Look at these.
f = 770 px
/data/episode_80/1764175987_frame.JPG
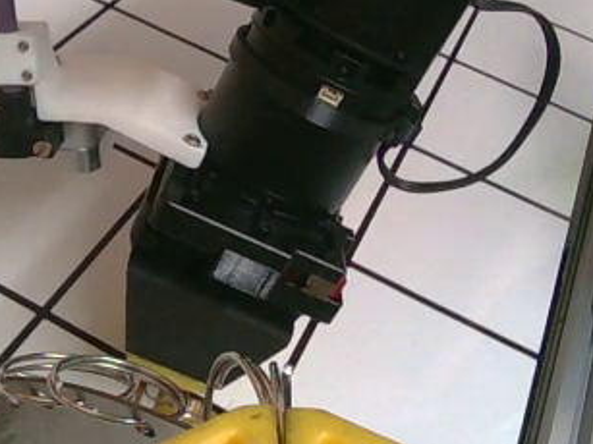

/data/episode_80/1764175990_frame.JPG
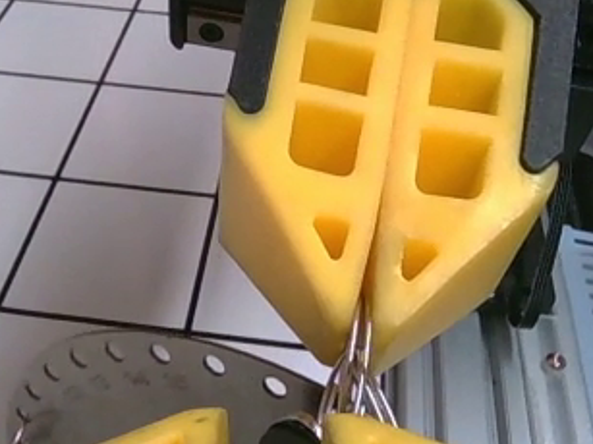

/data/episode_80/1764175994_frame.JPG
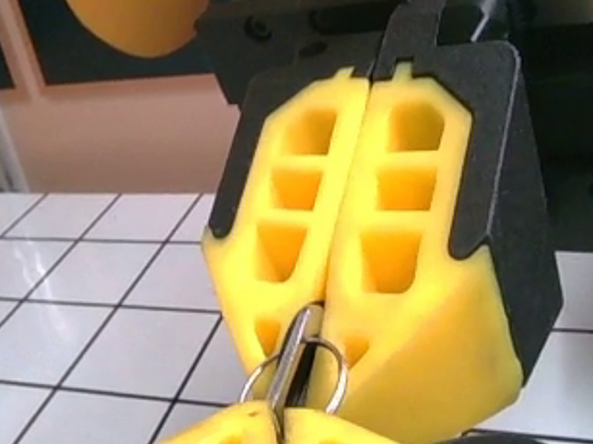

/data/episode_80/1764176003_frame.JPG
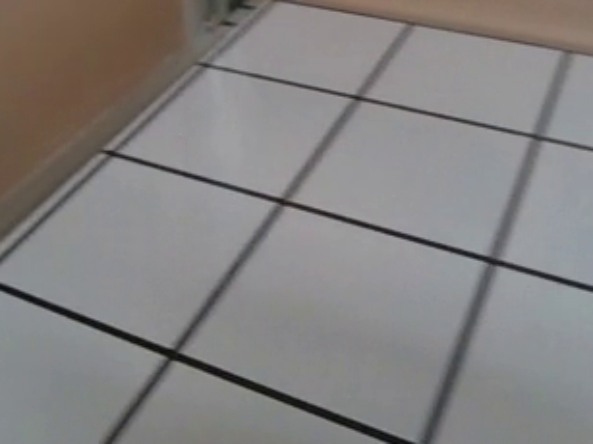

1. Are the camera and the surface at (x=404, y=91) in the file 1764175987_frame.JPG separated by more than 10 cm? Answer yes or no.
Yes
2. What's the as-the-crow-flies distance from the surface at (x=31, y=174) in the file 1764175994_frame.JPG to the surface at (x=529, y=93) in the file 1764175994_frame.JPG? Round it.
It comes to 89 cm.
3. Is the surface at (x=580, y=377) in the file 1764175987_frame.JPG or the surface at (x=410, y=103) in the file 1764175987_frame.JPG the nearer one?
The surface at (x=410, y=103) in the file 1764175987_frame.JPG is closest.
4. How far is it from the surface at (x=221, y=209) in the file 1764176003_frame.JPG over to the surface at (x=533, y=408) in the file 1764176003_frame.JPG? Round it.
Roughly 16 cm in a straight line.
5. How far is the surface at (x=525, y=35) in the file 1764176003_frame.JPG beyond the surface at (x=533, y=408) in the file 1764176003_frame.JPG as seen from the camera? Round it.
by 24 cm
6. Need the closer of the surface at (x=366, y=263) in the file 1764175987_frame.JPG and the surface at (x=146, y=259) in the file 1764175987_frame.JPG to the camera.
That's the surface at (x=146, y=259) in the file 1764175987_frame.JPG.
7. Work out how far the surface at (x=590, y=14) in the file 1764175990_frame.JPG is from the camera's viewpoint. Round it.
Close to 15 cm.
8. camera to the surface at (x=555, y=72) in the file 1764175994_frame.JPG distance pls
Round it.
Estimated at 15 cm.
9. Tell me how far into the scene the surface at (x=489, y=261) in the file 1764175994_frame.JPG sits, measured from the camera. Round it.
It's about 11 cm away.
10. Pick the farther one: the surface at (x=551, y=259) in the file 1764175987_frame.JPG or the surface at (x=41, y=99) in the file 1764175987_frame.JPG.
The surface at (x=551, y=259) in the file 1764175987_frame.JPG is more distant.
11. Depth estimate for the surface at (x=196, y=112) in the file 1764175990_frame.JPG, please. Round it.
It's about 51 cm away.
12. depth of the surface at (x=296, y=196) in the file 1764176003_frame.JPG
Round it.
About 37 cm.
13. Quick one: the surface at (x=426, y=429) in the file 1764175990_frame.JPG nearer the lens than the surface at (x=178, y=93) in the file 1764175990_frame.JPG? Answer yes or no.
Yes
